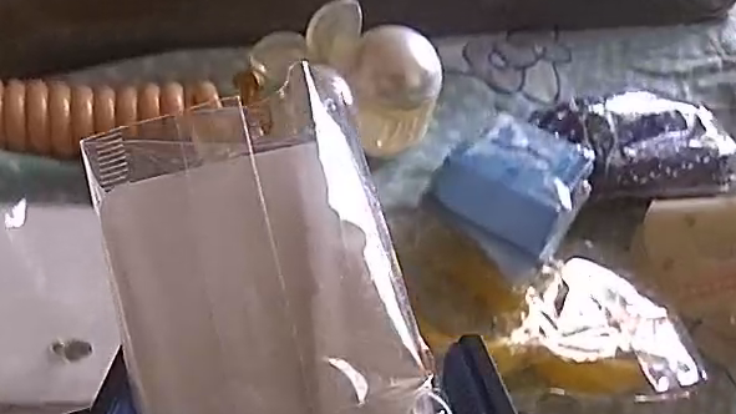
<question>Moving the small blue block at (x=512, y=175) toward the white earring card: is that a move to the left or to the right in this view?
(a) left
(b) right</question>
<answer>a</answer>
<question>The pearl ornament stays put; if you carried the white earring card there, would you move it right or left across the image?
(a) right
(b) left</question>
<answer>a</answer>
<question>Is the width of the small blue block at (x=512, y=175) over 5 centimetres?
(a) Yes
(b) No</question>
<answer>b</answer>
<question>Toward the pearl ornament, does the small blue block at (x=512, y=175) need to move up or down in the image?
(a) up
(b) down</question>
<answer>a</answer>
